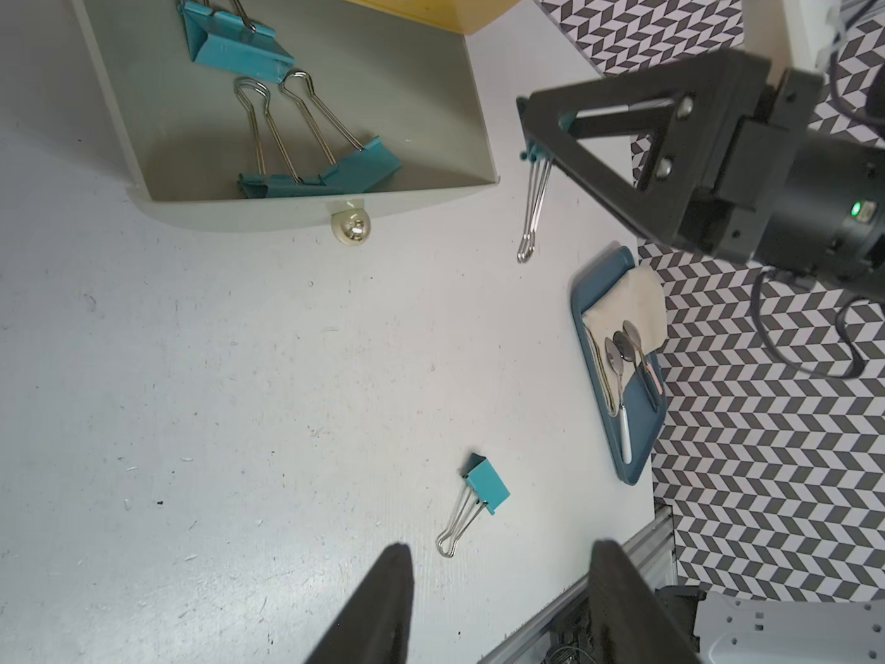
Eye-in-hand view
Q: pointing at the teal binder clip at column 232, row 42: required horizontal and vertical move
A: left 14.3 centimetres / up 10.7 centimetres
Q: Please estimate how far the teal binder clip at column 232, row 42 lies ahead of the gripper tips along its pointing axis.
A: 22.1 centimetres
